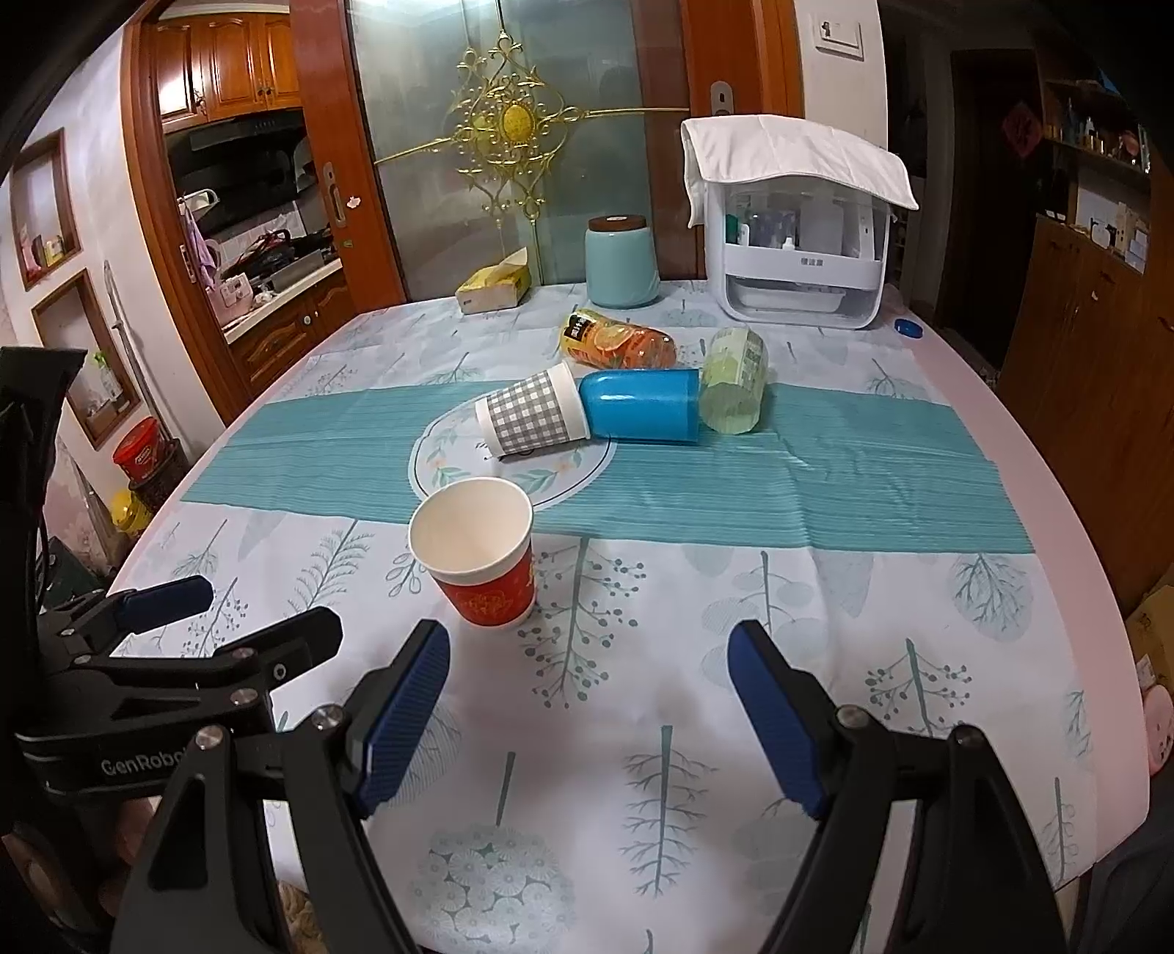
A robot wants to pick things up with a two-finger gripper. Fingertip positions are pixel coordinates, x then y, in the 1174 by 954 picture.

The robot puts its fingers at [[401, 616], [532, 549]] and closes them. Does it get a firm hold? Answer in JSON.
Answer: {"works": false, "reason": "finger_hits_object"}

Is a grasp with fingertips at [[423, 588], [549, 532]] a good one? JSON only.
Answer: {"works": true}

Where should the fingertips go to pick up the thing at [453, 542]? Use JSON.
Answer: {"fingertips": [[419, 590], [553, 531]]}

